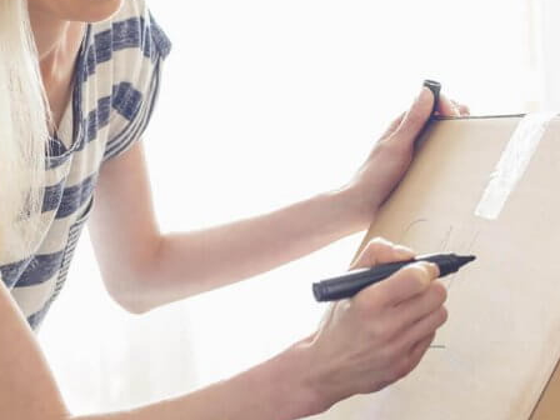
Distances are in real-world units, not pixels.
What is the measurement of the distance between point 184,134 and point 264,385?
3.17 ft

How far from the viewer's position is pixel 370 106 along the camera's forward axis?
160 centimetres

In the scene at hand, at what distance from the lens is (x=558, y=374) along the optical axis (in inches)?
24.9

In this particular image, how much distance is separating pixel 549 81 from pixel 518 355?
3.01ft

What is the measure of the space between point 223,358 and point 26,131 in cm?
84

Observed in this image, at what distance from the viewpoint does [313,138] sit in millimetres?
1637

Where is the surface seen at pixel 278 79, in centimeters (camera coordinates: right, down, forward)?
(0, -18, 165)

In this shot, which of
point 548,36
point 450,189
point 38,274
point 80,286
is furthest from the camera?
point 80,286

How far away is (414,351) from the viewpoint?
72 centimetres

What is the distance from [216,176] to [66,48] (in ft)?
2.06

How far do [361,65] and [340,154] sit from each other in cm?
12

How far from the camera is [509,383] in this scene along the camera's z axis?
66 cm

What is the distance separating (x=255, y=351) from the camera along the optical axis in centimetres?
171

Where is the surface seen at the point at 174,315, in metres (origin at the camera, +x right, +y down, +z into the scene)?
(-0.15, 0.15, 1.74)

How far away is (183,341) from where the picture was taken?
5.75 feet

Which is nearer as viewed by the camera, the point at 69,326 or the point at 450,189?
the point at 450,189

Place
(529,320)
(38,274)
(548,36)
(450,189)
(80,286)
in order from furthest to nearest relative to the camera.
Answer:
1. (80,286)
2. (548,36)
3. (38,274)
4. (450,189)
5. (529,320)

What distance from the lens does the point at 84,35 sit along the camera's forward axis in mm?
1095

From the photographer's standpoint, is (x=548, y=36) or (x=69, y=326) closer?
(x=548, y=36)

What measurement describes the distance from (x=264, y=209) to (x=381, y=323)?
0.97m

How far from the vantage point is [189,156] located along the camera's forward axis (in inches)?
67.1

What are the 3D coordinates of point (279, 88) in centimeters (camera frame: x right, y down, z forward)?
(0, -16, 165)
